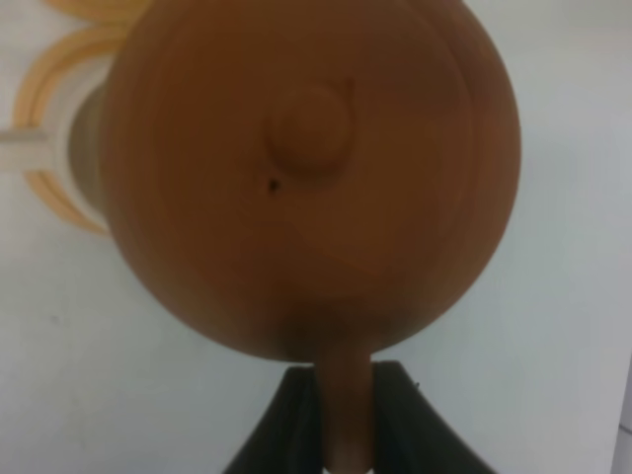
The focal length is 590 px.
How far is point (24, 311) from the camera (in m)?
0.217
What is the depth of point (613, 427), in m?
0.487
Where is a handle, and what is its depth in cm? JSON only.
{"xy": [25, 148], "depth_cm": 18.8}
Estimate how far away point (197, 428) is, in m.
0.270
